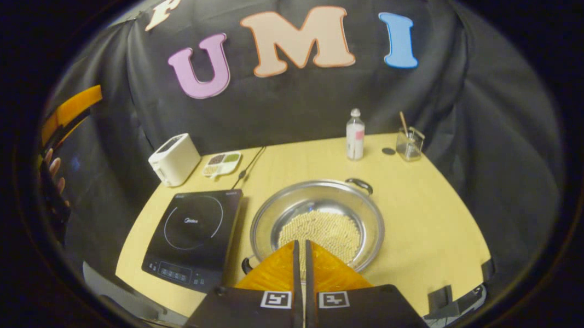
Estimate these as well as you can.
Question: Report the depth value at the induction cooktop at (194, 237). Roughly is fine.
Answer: Its depth is about 346mm.

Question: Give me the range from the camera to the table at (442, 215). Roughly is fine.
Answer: The table at (442, 215) sits about 318mm away.

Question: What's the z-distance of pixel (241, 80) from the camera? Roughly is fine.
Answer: Depth: 567mm.

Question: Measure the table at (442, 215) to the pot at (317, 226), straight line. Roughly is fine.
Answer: Around 347mm, point to point.

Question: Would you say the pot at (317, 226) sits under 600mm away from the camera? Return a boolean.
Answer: True

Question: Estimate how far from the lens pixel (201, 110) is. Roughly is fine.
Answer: It's roughly 642mm from the lens.

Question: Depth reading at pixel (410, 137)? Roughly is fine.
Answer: Somewhere near 496mm.

